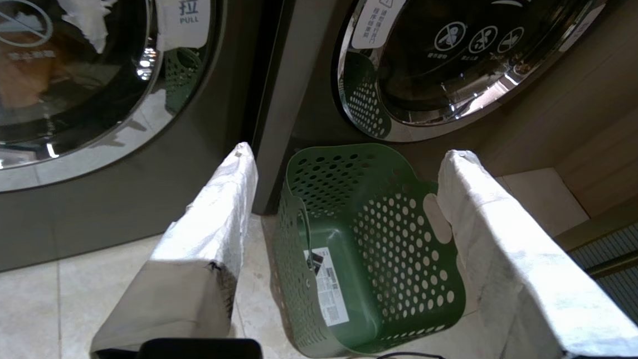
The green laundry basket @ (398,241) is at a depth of 791 millimetres.
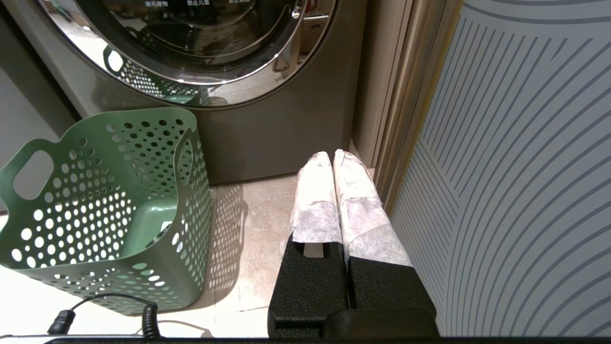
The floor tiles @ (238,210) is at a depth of 875 millimetres.
